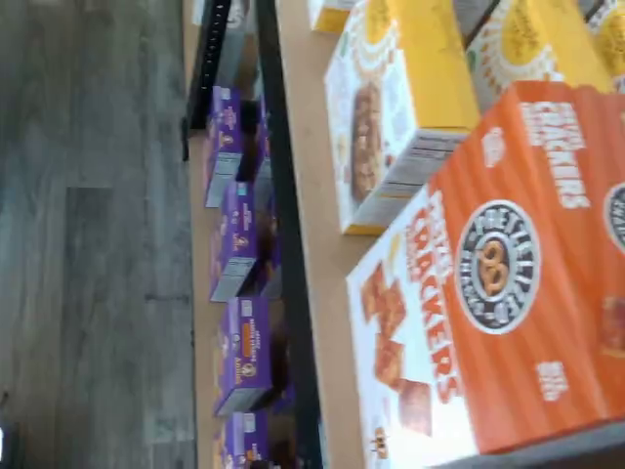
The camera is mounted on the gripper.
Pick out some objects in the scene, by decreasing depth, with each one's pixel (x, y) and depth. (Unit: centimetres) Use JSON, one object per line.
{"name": "purple snack box", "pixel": [263, 185], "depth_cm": 107.1}
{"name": "purple snack box", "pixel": [270, 277], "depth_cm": 102.2}
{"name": "purple snack box", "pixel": [224, 152], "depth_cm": 98.4}
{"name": "purple snack box", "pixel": [233, 242], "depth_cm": 92.5}
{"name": "purple snack box", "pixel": [244, 374], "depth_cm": 83.5}
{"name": "purple snack box", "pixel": [245, 434], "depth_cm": 79.7}
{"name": "yellow cereal box", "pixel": [543, 40], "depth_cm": 40.6}
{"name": "yellow cereal box", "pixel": [400, 98], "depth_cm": 35.3}
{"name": "orange pretzel cracker box", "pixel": [495, 327], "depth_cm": 24.4}

